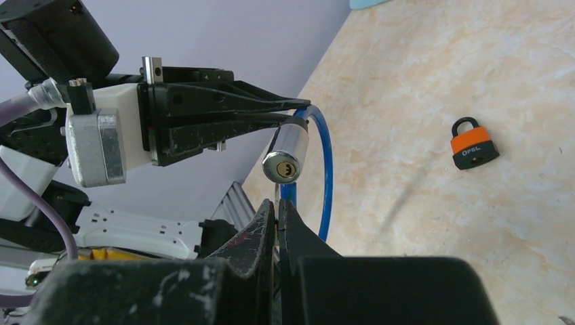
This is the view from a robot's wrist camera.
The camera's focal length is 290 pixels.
The distance from the camera to the spot at pixel (482, 110) comes out to 0.383 m.
From where the picture was taken, the spot at pixel (17, 220) is about 0.404 m away.
The distance between the lens and the spot at pixel (548, 43) is 0.354 m.
Looking through the camera, the spot at pixel (253, 124) is about 0.243 m away.
The distance from the camera to the spot at pixel (373, 38) comes out to 0.638 m.
